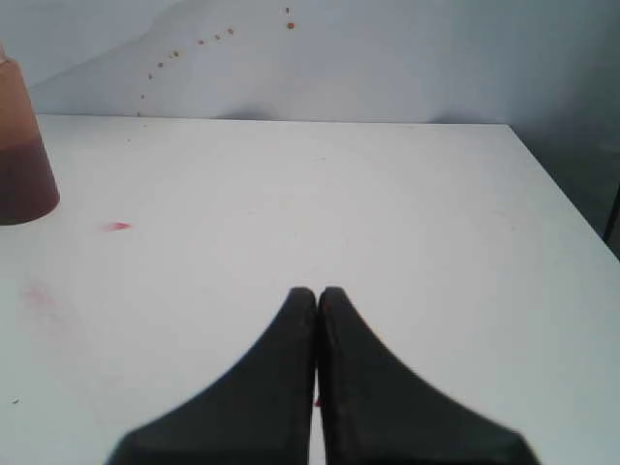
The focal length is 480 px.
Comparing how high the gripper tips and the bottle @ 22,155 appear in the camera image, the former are lower.
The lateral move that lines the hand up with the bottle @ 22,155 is 250 mm to the left.
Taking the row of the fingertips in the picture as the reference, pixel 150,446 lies below it.
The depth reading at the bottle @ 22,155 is 424 mm.
